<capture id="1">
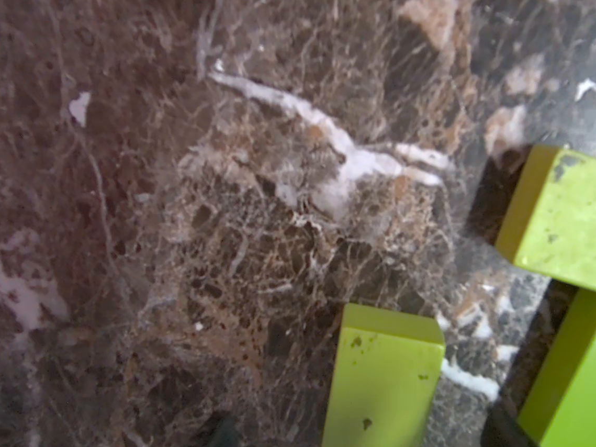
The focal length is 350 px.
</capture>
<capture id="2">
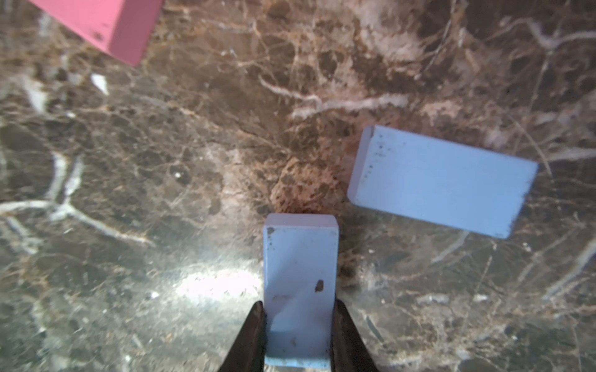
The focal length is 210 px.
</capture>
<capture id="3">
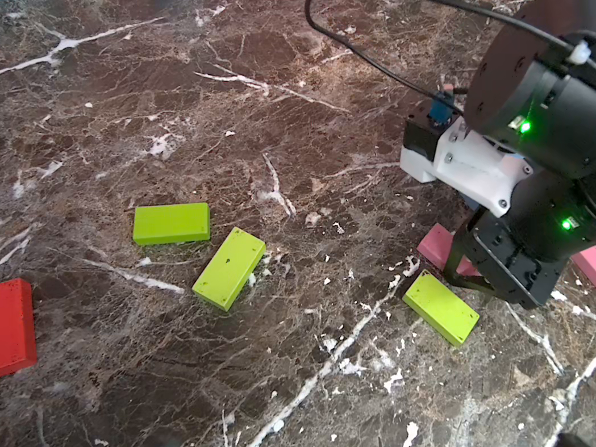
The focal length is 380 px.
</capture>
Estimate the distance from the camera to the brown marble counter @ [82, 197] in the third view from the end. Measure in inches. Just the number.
4.8

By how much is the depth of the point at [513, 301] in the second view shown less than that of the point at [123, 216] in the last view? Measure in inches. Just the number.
10.4

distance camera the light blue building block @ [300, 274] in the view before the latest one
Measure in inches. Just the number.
3.2

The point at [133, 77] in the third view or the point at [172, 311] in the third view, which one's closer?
point at [172, 311] in the third view

